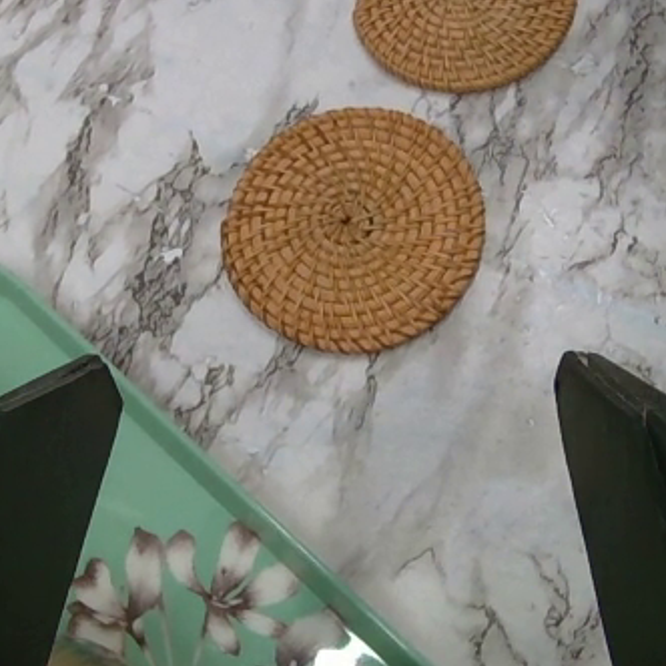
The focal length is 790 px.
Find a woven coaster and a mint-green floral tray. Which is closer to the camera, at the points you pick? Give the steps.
Woven coaster: pixel (354, 229), depth ≈ 31.8 cm
Mint-green floral tray: pixel (211, 600), depth ≈ 28.0 cm
Compare the depths: 28.0 < 31.8
Closer: mint-green floral tray
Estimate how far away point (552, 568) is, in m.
0.27
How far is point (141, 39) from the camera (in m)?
0.37
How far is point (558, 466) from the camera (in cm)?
28.2
